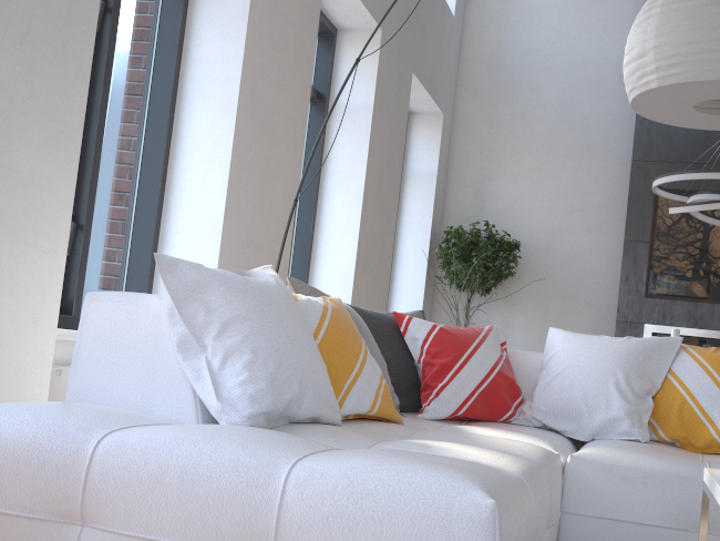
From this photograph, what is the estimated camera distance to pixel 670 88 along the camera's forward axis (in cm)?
275

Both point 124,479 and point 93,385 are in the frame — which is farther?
point 93,385

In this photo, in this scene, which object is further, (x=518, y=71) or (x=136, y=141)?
(x=518, y=71)

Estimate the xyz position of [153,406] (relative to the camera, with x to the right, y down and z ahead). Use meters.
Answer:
(-0.52, 0.34, 2.47)

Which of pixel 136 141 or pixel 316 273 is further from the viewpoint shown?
pixel 316 273

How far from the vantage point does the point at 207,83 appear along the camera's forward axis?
16.3 feet

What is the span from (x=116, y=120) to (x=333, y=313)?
2204 mm

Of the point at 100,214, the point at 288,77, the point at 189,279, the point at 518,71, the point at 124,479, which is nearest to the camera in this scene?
the point at 124,479

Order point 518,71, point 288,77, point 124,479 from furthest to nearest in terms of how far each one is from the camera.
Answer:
point 518,71, point 288,77, point 124,479

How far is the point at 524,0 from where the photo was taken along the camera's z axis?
976cm

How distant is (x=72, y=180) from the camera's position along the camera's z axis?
11.7 feet

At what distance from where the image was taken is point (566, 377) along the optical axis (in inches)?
144

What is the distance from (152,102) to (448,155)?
203 inches

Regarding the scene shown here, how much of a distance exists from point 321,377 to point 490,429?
0.83 m

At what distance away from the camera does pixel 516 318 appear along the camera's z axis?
30.9 ft

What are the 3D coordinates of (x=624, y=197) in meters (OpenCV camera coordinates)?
(2.48, -0.68, 9.28)

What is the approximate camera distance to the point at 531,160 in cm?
956

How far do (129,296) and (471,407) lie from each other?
1.55 meters

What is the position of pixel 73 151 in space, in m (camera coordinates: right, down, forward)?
(-1.04, -0.43, 3.56)

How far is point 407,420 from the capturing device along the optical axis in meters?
3.24

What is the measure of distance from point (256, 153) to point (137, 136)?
63cm

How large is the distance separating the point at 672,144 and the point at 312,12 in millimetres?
4386

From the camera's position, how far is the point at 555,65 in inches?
378
